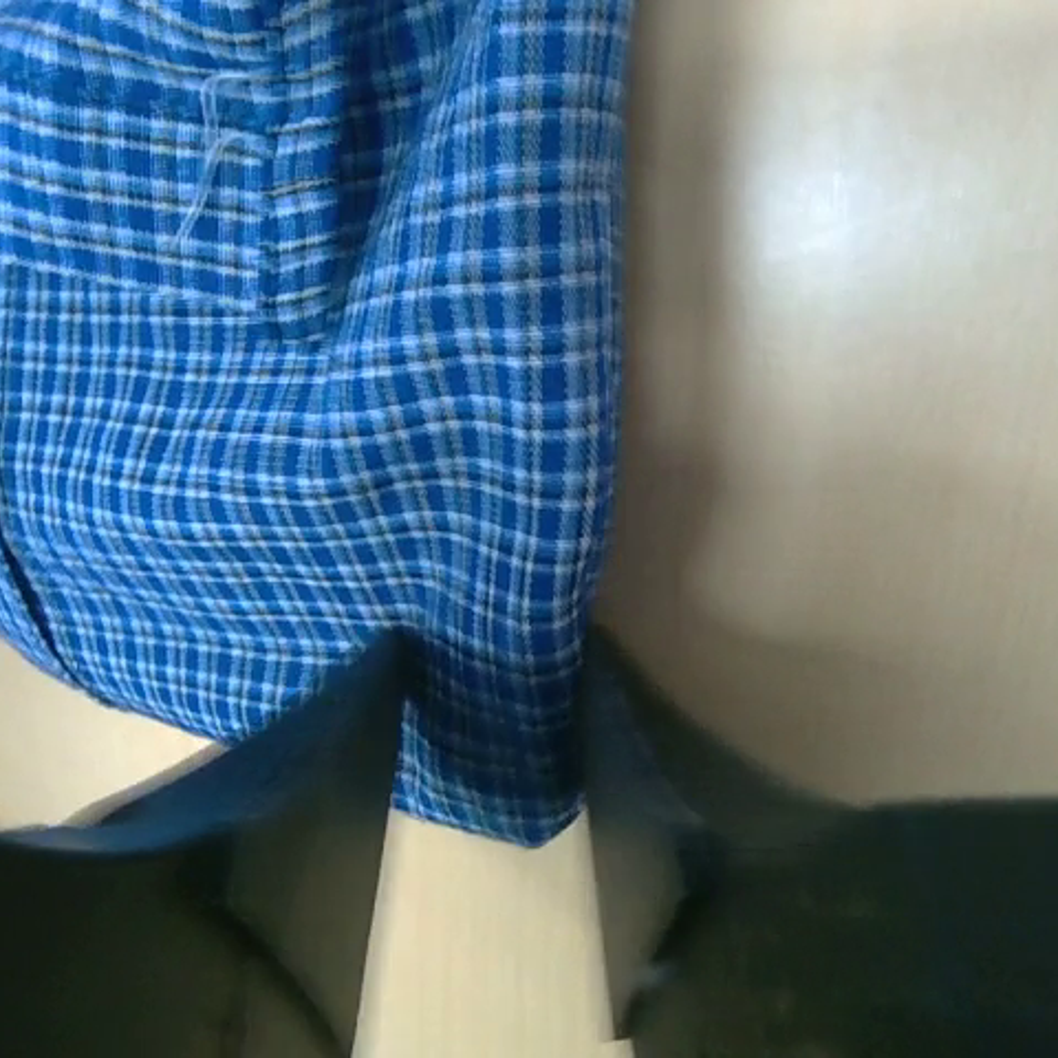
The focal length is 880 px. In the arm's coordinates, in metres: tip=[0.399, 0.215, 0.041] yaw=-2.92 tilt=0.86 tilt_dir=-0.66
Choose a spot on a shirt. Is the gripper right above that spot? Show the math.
Shirt: at (252, 378)
Going straight down, the gripper lands at: (489, 647)
Error right in the image ≈ -0.042 m
Error up in the image ≈ 0.045 m
Image right, in the arm's axes = (cos(yaw), sin(yaw)) = (cos(-2.92), sin(-2.92)) = (-0.976, -0.220)
Image up, in the arm's axes = (-sin(yaw), cos(yaw)) = (0.220, -0.976)
Move = error right × image right + error up × image up = -0.042 × (-0.976, -0.220) + 0.045 × (0.220, -0.976) = (0.051, -0.035) m
Target = tip + move = (0.399, 0.215) + (0.051, -0.035) = (0.450, 0.180) m
Distance to move = √(0.051² + (-0.035)²) = 0.062 m
Lined up (within 0.02 m)? 0.062 ≥ 0.02, so no
